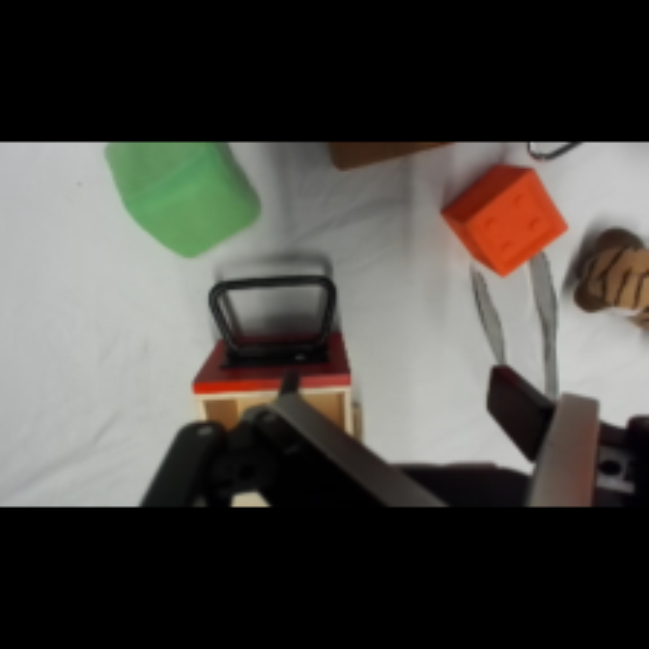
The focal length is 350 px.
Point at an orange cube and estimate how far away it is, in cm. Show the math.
Pixel: (508, 218)
Edges: (478, 180), (535, 253)
Size in pixels = sqrt((535 - 478)^2 + (253 - 180)^2) = 93 px
Real size: about 7.2 cm
Depth = focal length * real size / size in pixels = 350 * 7.2 / 93 = 27.1 cm
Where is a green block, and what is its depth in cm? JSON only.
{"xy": [192, 198], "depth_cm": 24.3}
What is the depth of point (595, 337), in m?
0.355
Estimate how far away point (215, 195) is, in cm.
24.6
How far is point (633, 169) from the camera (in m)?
0.288
